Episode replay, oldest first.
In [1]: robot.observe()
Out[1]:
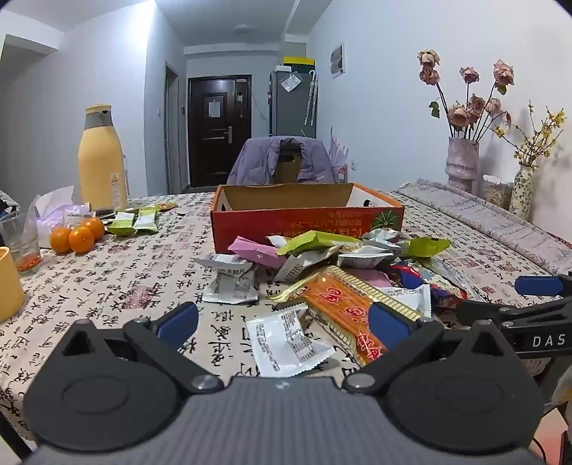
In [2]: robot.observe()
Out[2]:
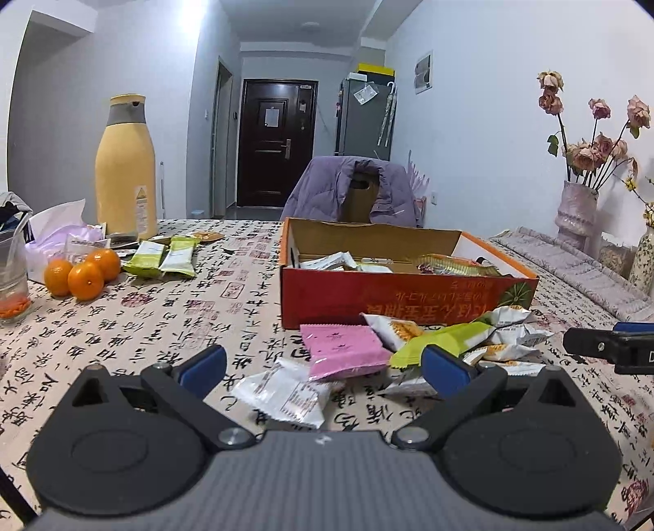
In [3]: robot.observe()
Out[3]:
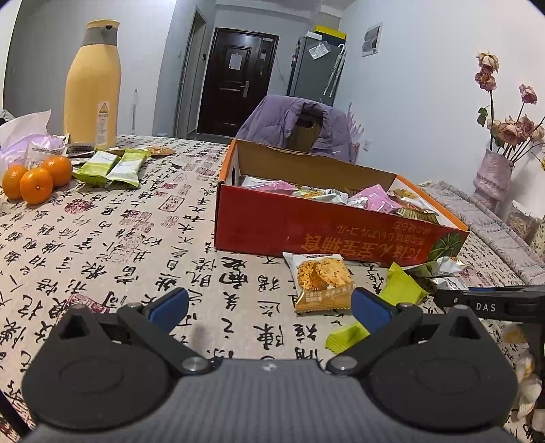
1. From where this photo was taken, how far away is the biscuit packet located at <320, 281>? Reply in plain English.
Somewhere near 204 mm.
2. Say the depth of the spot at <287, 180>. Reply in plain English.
Its depth is about 452 mm.
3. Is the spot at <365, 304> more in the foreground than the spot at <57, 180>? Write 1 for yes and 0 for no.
1
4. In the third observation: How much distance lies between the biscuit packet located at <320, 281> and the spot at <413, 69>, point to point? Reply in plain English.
Estimated: 1714 mm.
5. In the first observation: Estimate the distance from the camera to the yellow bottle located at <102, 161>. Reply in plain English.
Looks like 556 mm.
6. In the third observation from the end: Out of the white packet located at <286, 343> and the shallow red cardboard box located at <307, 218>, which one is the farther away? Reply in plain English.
The shallow red cardboard box is further away.
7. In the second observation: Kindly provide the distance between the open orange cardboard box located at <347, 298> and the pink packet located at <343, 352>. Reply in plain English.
Around 72 mm.
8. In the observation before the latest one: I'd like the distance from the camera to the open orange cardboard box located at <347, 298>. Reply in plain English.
Looks like 305 mm.
